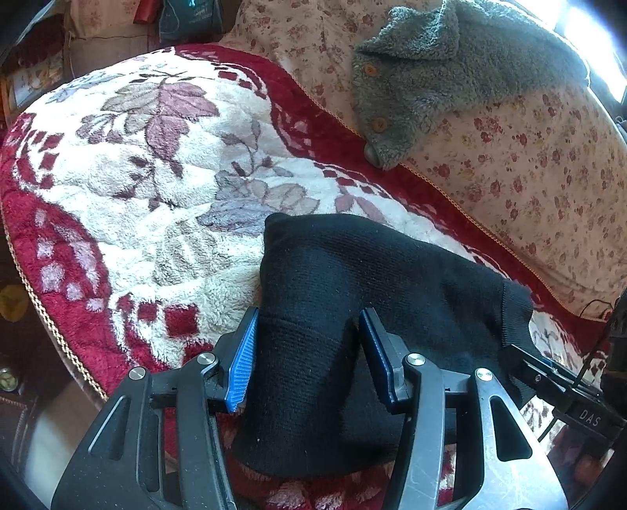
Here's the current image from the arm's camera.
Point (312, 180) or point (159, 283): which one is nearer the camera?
point (159, 283)
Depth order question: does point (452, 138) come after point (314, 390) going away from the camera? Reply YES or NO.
YES
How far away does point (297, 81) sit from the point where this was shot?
0.397 m
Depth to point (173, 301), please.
0.166 m
